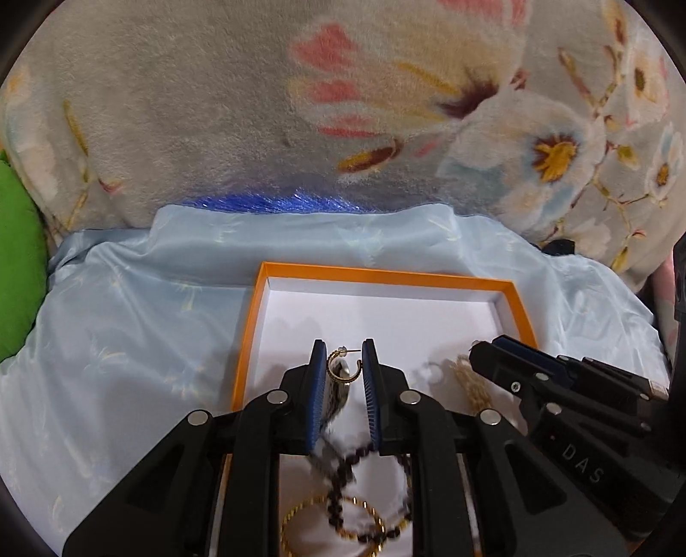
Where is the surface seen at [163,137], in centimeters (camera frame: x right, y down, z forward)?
(-15.2, -11.8, 16.1)

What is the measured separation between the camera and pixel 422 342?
0.184 metres

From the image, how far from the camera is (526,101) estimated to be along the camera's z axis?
0.148 meters

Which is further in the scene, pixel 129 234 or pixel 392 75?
pixel 129 234

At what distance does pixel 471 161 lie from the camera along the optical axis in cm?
20.8

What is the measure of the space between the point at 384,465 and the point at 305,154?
23.3 centimetres

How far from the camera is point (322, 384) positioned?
0.098 meters

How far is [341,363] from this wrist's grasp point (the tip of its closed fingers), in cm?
3.6

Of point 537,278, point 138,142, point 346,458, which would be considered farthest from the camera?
point 537,278

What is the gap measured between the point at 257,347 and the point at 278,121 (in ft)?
0.547

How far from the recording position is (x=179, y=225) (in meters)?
0.185

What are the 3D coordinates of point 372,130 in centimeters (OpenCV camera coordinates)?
(2.3, -11.7, 18.4)

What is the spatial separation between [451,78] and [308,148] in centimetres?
12.8

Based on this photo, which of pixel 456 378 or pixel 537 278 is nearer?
pixel 456 378

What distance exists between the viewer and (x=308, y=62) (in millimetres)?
136

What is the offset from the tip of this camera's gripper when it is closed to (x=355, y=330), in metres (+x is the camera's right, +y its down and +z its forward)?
(0.009, 0.002, 0.055)

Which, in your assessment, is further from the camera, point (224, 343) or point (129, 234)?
point (129, 234)

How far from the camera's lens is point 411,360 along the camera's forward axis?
17.5 cm

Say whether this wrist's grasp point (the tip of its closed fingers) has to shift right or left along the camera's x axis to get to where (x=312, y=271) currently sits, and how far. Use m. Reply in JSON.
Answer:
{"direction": "left", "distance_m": 0.021}

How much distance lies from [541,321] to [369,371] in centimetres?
19.5

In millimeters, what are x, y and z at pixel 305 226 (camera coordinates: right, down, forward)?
(-28, -39, 193)

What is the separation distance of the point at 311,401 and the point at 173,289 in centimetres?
17.3

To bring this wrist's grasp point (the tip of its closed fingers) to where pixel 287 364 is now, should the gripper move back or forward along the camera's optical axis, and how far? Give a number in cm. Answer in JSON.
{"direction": "forward", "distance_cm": 3.3}

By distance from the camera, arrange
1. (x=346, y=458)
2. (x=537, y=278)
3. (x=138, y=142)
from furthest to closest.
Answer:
1. (x=537, y=278)
2. (x=138, y=142)
3. (x=346, y=458)

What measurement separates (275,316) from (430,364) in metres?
0.116

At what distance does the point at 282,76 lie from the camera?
14.3 centimetres

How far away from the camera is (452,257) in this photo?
199 mm
